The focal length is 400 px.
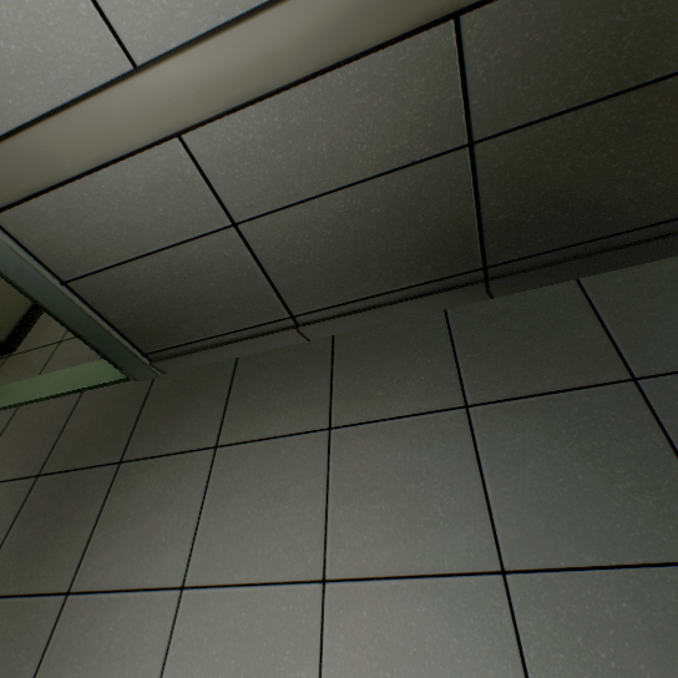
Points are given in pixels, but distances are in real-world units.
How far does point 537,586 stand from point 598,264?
1126mm

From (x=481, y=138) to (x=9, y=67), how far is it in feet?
4.34

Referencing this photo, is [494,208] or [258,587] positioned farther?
[494,208]

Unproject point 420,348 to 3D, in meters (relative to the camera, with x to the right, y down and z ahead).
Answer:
(0.33, 0.04, 1.60)

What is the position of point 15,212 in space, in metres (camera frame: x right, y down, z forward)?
(-1.14, -0.45, 1.40)

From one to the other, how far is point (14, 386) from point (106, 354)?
107cm

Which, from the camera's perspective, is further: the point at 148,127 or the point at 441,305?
the point at 441,305

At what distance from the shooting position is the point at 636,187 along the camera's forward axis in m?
1.29

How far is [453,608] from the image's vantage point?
40.2 inches

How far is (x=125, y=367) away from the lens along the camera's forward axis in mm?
2006

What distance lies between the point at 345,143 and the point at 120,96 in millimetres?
629

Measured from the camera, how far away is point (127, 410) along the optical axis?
1982 millimetres

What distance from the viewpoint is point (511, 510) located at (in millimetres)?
1119

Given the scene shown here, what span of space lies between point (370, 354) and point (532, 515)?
32.0 inches

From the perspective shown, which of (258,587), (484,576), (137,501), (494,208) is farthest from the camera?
(137,501)

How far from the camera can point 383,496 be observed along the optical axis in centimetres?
127

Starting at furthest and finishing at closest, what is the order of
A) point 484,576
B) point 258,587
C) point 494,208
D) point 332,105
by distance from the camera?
1. point 494,208
2. point 258,587
3. point 332,105
4. point 484,576

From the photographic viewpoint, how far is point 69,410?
7.08 feet

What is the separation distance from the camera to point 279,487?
4.64 feet

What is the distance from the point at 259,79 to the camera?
104cm

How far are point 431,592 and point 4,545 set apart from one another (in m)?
1.81

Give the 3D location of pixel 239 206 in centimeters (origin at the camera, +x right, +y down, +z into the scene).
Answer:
(-34, -45, 136)

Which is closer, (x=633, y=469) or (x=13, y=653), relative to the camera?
(x=633, y=469)
